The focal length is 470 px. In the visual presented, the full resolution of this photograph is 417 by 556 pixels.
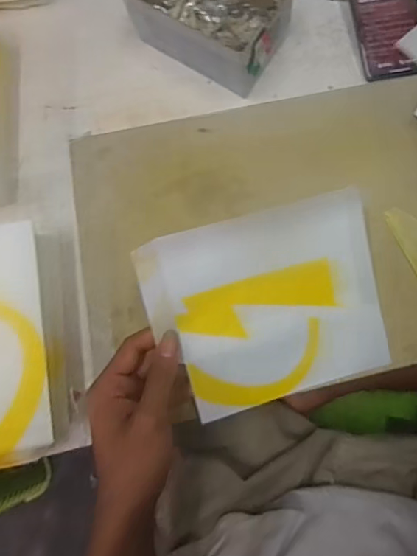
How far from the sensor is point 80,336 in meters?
0.472

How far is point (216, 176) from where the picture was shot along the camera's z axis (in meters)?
0.471

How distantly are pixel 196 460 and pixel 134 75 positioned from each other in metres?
0.399

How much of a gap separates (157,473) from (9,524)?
91.0cm

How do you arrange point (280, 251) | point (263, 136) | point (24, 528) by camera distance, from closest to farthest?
point (280, 251)
point (263, 136)
point (24, 528)

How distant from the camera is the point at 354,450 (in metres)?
0.518

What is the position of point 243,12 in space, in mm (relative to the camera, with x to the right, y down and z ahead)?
(35, -283, 465)

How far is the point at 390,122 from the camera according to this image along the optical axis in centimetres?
43.7

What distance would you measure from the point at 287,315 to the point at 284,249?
59 mm

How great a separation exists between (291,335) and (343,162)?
0.176 m

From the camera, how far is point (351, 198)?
0.384 metres

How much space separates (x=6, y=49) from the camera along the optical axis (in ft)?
1.687

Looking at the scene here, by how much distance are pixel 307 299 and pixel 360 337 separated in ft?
0.210

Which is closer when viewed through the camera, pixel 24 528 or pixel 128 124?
pixel 128 124

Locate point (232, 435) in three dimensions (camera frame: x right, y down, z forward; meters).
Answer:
(0.029, 0.156, 0.530)

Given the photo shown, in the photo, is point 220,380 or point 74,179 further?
point 74,179

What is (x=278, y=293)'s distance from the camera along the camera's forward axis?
40.9 cm

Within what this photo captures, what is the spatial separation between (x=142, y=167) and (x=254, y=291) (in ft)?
0.593

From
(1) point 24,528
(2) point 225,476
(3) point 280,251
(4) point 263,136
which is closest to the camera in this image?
(3) point 280,251

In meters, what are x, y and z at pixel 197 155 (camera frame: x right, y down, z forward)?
(-0.010, -0.126, 0.475)

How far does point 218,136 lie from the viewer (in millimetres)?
470

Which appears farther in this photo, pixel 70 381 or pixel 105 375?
pixel 70 381

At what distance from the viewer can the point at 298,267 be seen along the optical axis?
1.321 ft
